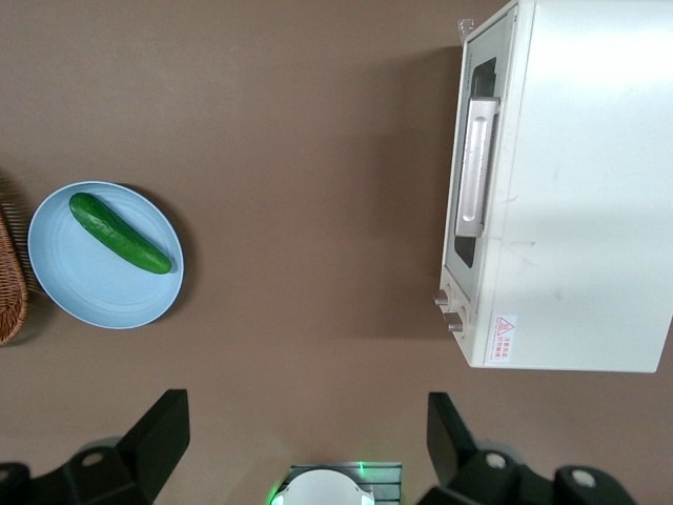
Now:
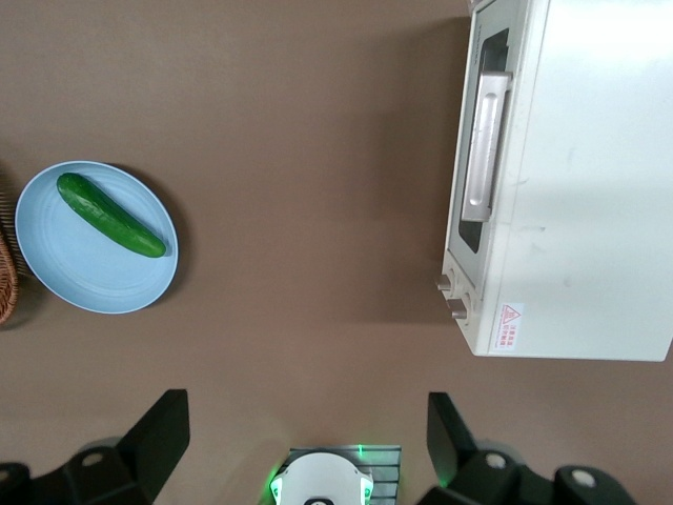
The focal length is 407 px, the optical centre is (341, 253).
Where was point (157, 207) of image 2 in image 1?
[164, 225]
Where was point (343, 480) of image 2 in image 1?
[344, 497]
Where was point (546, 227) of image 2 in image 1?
[536, 242]
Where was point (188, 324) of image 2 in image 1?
[192, 339]
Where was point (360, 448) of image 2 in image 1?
[361, 465]
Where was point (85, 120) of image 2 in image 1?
[98, 143]
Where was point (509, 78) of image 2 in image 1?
[497, 103]
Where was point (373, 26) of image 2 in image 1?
[371, 55]
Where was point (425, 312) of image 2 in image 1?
[424, 328]
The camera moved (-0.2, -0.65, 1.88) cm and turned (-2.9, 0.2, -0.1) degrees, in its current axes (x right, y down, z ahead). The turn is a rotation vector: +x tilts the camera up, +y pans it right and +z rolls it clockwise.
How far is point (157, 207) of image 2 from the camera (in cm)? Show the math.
In image 1: (164, 225)
Lens distortion: small
Without the rotation = (164, 225) rotated by (2.9, -0.2, 0.1) degrees = (162, 204)
Shift in x = 162 − 157 = 5 px, too small to triangulate
Estimated depth ≈ 56.0 cm
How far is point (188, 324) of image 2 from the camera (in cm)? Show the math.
In image 1: (192, 339)
Lens distortion: small
Without the rotation = (192, 339) rotated by (2.9, -0.2, 0.1) degrees = (192, 318)
Shift in y = 318 − 324 = -6 px, too small to triangulate
Estimated depth ≈ 64.0 cm
